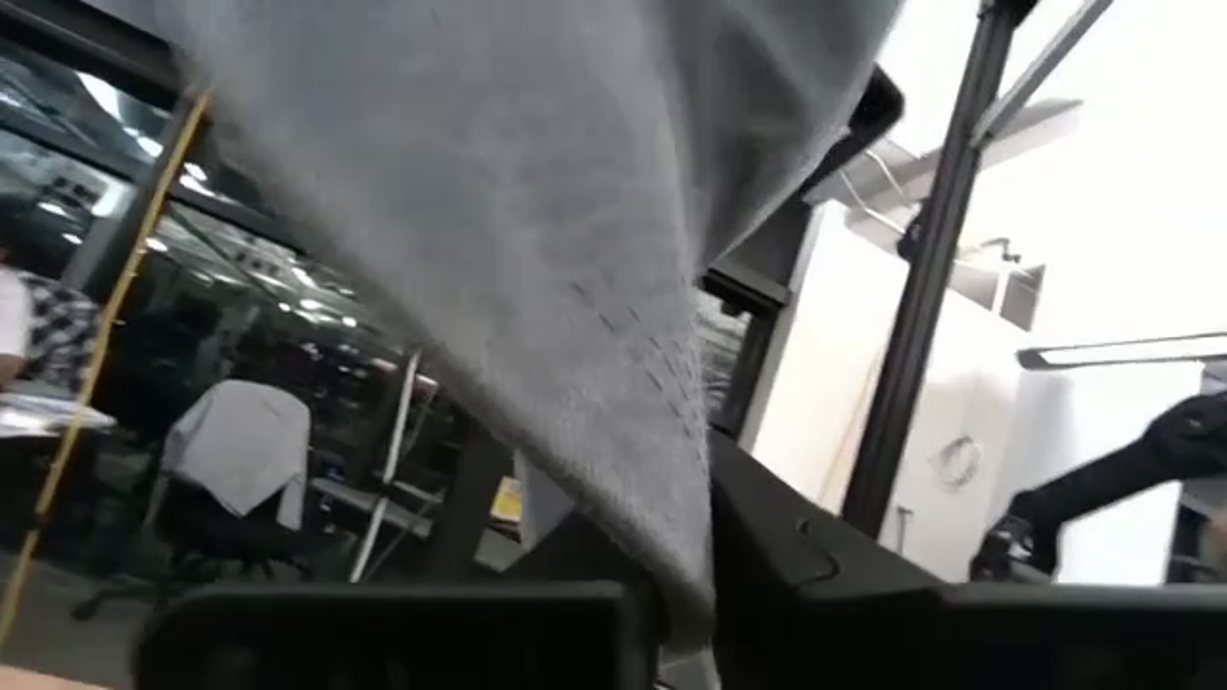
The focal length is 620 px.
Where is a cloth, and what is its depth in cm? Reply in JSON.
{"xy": [240, 437], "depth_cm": 269.5}
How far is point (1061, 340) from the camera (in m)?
2.625
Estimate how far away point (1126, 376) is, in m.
2.452
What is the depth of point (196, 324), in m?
2.857
